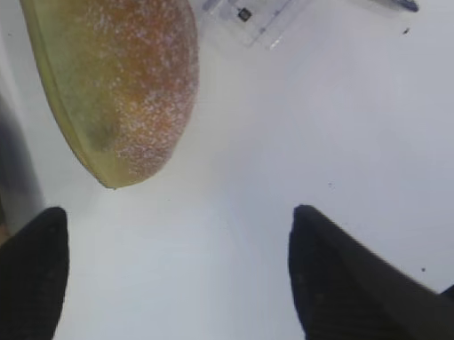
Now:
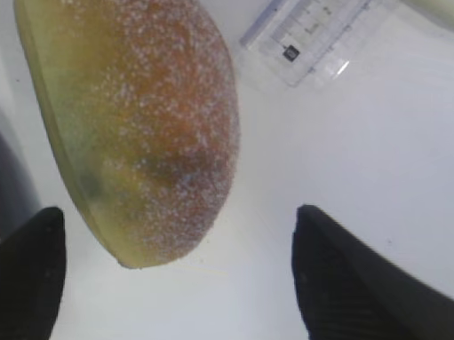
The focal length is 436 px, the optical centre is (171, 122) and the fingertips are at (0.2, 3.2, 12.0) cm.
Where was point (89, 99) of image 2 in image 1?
[74, 29]
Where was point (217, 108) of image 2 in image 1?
[178, 39]
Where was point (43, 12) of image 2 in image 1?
out of view
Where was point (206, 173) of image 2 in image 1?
[169, 92]
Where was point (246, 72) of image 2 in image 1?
[208, 32]
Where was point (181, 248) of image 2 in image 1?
[149, 162]
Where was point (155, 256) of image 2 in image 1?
[127, 170]
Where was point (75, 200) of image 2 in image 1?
[58, 119]
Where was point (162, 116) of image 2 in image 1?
[132, 40]
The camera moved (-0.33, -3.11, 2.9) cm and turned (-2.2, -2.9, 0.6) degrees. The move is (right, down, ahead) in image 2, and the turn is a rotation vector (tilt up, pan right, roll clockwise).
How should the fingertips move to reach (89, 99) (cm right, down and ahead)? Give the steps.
In image 1: (74, 29)
Lens distortion: small
With the camera's turn undone = (74, 29) rotated by (2.2, 2.9, -0.6) degrees = (95, 13)
Parallax in y = 13 - 99 = -86 px
Pixels from centre = 13 - 122 = -109 px
Depth = (focal length * move down - pixels from centre * move ahead) / parallax = (436 * (-3.11) - (-109) * 2.9) / (-86) = (-1355.96 - (-316.1)) / (-86) = -1039.86 / (-86) = 12.1 cm
Right of the camera = (x - centre x) * depth / focal length = (89 - 171) * 12.1 / 436 = -2.3 cm
Down from the camera = (y - centre y) * depth / focal length = (99 - 122) * 12.1 / 436 = -0.6 cm
From the fingertips = (right, down, depth) - fingertips = (-2.3, -0.6, 12.1) - (0.2, 3.2, 12.0) = (-2.5, -3.8, 0.1) cm
If I closed now, would that point be between the fingertips? no
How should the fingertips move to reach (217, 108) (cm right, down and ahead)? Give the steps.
In image 1: (178, 39)
Lens distortion: small
With the camera's turn undone = (178, 39) rotated by (2.2, 2.9, -0.6) degrees = (199, 21)
Parallax in y = 21 - 108 = -87 px
Pixels from centre = 21 - 122 = -101 px
Depth = (focal length * move down - pixels from centre * move ahead) / parallax = (436 * (-3.11) - (-101) * 2.9) / (-87) = (-1355.96 - (-292.9)) / (-87) = -1063.06 / (-87) = 12.2 cm
Right of the camera = (x - centre x) * depth / focal length = (217 - 171) * 12.2 / 436 = 1.3 cm
Down from the camera = (y - centre y) * depth / focal length = (108 - 122) * 12.2 / 436 = -0.4 cm
From the fingertips = (right, down, depth) - fingertips = (1.3, -0.4, 12.2) - (0.2, 3.2, 12.0) = (1.1, -3.6, 0.2) cm
If I closed now, would that point be between the fingertips? no
